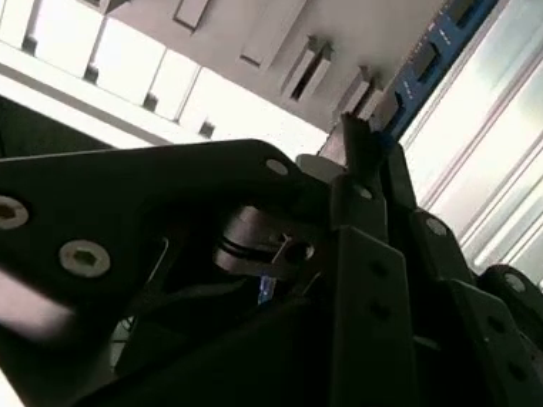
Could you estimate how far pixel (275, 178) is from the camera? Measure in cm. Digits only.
11.3
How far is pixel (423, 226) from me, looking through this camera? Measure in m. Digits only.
0.129
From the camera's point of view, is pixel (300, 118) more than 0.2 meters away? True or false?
true
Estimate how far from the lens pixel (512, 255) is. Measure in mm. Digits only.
408
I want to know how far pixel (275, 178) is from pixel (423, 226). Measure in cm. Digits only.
3.9
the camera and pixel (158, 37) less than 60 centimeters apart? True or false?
true
